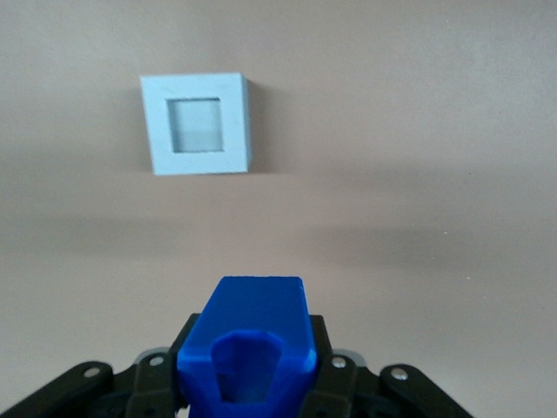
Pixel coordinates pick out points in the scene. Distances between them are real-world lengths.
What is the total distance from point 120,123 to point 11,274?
0.26m

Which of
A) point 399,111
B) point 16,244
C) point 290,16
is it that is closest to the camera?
point 290,16

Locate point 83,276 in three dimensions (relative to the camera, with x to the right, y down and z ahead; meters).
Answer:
(-0.266, 0.090, 0.445)

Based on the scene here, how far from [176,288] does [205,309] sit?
0.33m

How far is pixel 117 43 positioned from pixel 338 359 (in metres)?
0.40

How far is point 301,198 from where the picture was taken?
1.377ft

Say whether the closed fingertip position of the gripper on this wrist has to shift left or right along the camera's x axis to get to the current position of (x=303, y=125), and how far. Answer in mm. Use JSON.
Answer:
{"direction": "right", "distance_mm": 34}

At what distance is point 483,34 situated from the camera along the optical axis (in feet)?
1.21

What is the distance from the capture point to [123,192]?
1.351 ft

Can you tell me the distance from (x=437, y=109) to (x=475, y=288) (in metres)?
0.26

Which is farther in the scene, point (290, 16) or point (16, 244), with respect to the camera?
point (16, 244)

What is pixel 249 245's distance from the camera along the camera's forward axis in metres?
0.44

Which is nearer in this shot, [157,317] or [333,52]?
[333,52]

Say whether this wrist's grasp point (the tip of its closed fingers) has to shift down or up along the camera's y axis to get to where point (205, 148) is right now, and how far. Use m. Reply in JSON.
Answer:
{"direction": "up", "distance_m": 0.114}

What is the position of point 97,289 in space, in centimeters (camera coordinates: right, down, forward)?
(-25.1, 10.9, 45.1)

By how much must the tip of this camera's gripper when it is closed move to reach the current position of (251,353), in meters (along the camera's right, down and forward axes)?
(-0.002, 0.002, -0.027)

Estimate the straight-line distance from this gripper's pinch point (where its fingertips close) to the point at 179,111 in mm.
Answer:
236

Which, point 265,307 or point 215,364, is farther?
point 265,307

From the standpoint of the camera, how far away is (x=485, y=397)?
52.6 cm

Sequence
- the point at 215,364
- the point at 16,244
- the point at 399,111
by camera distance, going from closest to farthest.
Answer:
the point at 215,364
the point at 399,111
the point at 16,244

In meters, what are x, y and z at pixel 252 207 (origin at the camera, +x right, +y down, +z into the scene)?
(-0.037, -0.002, 0.422)

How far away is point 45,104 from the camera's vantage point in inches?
14.91

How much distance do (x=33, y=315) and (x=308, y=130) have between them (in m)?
0.45

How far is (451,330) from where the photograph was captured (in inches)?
19.12

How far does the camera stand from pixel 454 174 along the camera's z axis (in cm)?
41.5

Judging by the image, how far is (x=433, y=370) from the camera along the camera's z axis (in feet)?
1.66

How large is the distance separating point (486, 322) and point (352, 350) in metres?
0.20
